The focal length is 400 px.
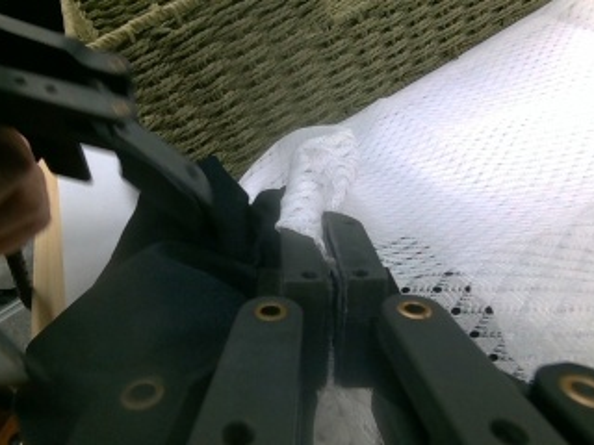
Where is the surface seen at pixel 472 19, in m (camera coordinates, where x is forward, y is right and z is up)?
(0.304, 0.130, 0.152)

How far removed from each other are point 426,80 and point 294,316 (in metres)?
0.28

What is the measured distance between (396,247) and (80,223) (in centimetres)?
24.8

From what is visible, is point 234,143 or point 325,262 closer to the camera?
point 325,262

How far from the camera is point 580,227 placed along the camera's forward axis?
0.20 meters

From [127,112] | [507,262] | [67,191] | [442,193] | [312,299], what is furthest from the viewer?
[67,191]

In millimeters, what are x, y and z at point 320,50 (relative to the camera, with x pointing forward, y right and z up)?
(268, 15, 114)

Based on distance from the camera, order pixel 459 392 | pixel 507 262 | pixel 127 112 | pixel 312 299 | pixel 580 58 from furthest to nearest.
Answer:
pixel 580 58 → pixel 507 262 → pixel 127 112 → pixel 312 299 → pixel 459 392

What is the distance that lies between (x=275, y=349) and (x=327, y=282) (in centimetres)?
2.3

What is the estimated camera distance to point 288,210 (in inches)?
4.74

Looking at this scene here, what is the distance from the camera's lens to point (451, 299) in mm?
188

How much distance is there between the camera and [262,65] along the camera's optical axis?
25.6 centimetres

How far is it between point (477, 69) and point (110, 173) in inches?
12.19

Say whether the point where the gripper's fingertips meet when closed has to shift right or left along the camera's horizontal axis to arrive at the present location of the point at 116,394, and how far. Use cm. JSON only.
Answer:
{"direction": "left", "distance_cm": 2.9}

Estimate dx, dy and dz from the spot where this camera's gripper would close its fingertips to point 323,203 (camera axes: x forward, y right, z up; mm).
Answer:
(24, 5, 13)

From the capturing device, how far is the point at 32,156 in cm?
16.4

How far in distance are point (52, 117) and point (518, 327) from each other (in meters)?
0.20

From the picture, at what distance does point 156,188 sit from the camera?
14.6 cm

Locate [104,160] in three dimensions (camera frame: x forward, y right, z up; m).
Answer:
(0.368, -0.179, 0.058)

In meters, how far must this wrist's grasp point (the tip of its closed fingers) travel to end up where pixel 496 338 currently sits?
0.11

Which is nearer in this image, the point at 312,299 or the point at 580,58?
the point at 312,299

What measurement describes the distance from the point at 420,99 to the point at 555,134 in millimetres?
91

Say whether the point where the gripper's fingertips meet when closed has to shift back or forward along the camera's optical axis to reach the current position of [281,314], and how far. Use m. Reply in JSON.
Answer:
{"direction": "back", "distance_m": 0.042}

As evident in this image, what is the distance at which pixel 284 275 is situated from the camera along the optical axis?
8.1 cm

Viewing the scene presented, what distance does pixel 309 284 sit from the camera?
0.08 metres

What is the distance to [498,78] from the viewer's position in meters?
0.28

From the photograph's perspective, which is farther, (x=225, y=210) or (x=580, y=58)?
(x=580, y=58)
